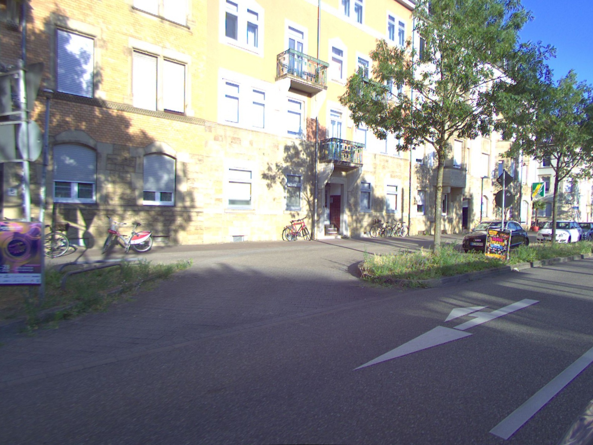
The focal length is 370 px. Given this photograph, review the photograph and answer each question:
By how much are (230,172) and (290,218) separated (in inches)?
150

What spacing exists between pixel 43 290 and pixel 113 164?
8.08 meters

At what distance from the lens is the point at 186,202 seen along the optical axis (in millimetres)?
15125

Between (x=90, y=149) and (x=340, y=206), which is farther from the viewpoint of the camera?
(x=340, y=206)

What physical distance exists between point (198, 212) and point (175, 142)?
9.29 feet

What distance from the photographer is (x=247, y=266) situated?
10143mm

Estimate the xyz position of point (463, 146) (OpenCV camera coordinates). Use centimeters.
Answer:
(1270, -554, 2755)

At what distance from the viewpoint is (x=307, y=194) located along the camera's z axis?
63.0ft

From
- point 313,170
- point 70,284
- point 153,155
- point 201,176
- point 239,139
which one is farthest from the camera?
point 313,170

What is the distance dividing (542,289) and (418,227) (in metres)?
18.8

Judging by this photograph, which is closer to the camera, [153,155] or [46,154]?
[46,154]

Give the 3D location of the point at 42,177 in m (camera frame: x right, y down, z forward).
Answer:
(-8.15, -1.41, 12.04)

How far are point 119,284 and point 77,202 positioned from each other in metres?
7.39

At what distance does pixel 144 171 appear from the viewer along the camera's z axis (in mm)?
14258

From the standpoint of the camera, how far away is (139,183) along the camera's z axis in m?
14.0

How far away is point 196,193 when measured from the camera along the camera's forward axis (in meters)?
15.4

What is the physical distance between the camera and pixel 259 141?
1721 centimetres

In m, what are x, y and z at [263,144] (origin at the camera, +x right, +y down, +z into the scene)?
(-1.54, -3.56, 17.35)

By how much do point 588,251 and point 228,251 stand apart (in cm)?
1445

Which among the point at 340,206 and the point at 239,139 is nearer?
the point at 239,139

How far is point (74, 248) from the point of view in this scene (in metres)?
12.6

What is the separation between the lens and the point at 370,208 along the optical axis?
73.8 feet

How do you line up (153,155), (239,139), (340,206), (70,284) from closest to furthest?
(70,284)
(153,155)
(239,139)
(340,206)
